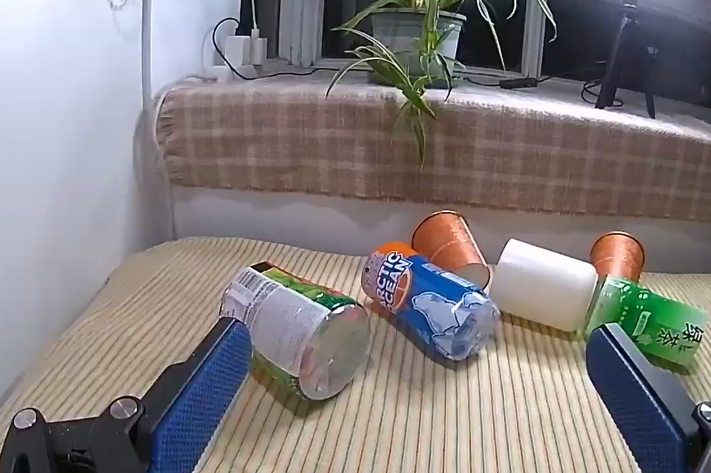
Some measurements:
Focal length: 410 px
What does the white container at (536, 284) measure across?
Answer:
2.8 inches
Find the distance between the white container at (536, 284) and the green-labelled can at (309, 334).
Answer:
8.5 inches
